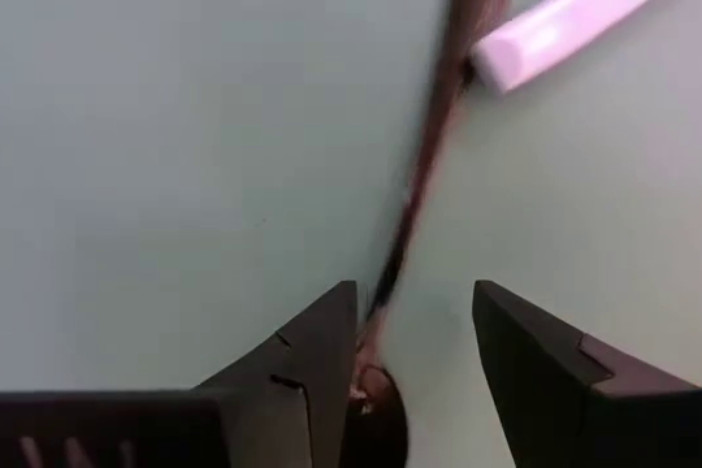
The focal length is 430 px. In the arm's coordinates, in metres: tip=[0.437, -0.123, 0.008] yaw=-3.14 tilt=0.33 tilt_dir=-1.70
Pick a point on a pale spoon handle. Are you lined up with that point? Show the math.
Pale spoon handle: at (558, 31)
Spot straight below the gripper: (425, 303)
Error right in the picture: about 0.032 m
Error up in the picture: about 0.069 m
Picture right, in the arm's axes = (cos(yaw), sin(yaw)) = (cos(-3.14), sin(-3.14)) = (-1.000, -0.002)
Picture up, in the arm's axes = (-sin(yaw), cos(yaw)) = (0.002, -1.000)
Move = error right * picture right + error up * picture up = 0.032 * (-1.000, -0.002) + 0.069 * (0.002, -1.000) = (-0.032, -0.069) m
New position = tip + move = (0.437, -0.123) + (-0.032, -0.069) = (0.405, -0.192) m
Distance to move = sqrt((-0.032)^2 + (-0.069)^2) = 0.076 m
Lined up (within 0.02 m)? 0.076 >= 0.02, so no
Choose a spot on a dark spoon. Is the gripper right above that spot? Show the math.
Dark spoon: at (414, 195)
Spot straight below the gripper: (425, 303)
Error right in the picture: about -0.003 m
Error up in the picture: about 0.028 m
Picture right, in the arm's axes = (cos(yaw), sin(yaw)) = (cos(-3.14), sin(-3.14)) = (-1.000, -0.002)
Picture up, in the arm's axes = (-sin(yaw), cos(yaw)) = (0.002, -1.000)
Move = error right * picture right + error up * picture up = -0.003 * (-1.000, -0.002) + 0.028 * (0.002, -1.000) = (0.003, -0.028) m
New position = tip + move = (0.437, -0.123) + (0.003, -0.028) = (0.440, -0.151) m
Distance to move = sqrt(0.003^2 + (-0.028)^2) = 0.028 m
Lined up (within 0.02 m)? 0.028 >= 0.02, so no
